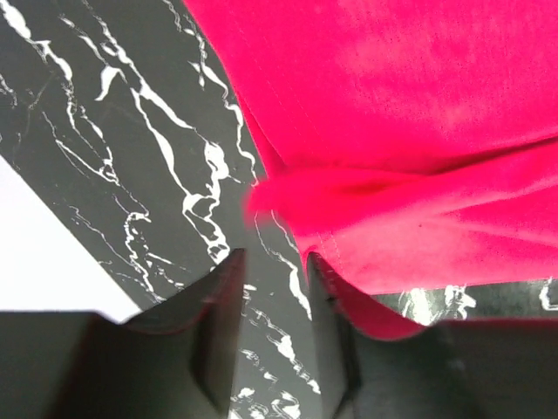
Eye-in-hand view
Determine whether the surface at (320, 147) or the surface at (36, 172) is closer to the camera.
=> surface at (320, 147)
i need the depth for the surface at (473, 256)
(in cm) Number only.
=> 15.9
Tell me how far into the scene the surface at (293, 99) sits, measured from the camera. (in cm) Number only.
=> 13.8
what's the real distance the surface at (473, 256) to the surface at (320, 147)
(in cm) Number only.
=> 8.9
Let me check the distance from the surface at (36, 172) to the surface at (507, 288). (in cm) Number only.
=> 28.7
